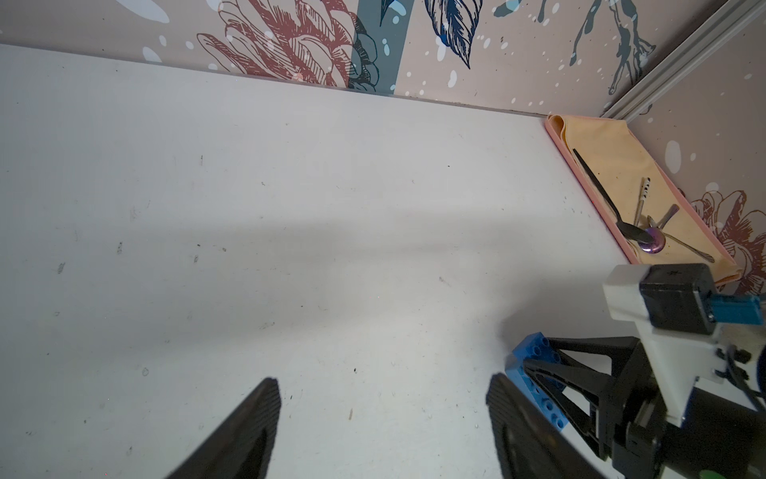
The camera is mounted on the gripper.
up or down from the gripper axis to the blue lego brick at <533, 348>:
Down
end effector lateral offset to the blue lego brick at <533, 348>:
Right: 14.7 cm
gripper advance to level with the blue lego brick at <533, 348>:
12.4 cm
